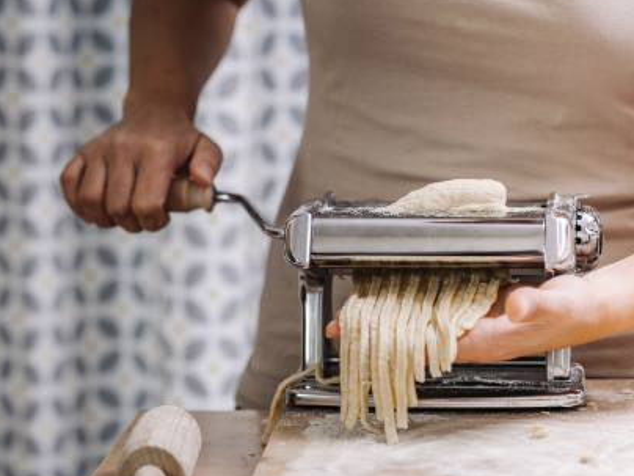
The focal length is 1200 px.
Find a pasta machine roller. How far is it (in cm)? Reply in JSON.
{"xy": [430, 245], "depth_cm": 79.8}
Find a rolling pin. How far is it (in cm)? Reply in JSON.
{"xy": [159, 461], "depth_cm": 73.8}
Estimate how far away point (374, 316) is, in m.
0.810
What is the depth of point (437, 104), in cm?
99.4
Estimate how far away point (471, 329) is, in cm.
78.5
